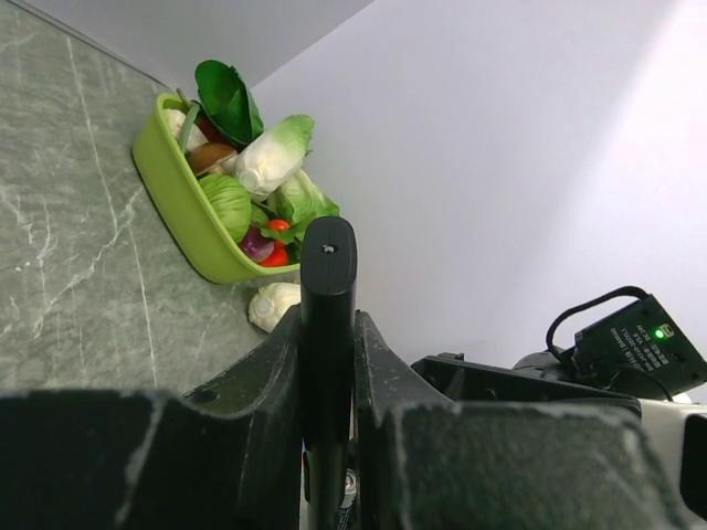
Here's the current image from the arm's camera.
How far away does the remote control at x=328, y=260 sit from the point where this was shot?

10.3 centimeters

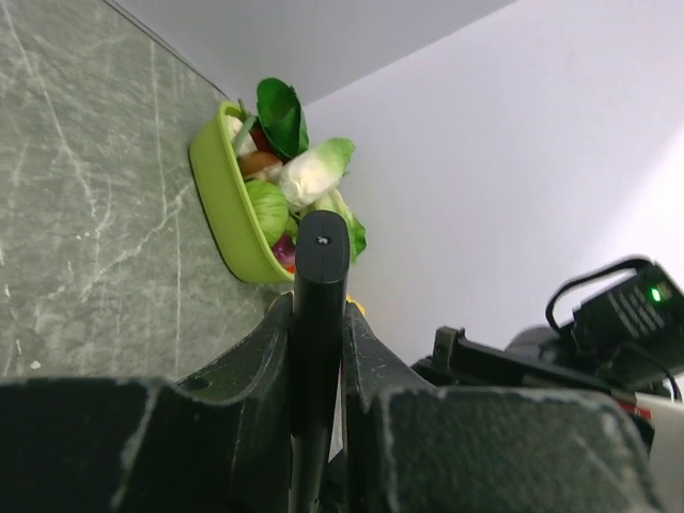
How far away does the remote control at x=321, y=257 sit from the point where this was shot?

10.0 centimeters

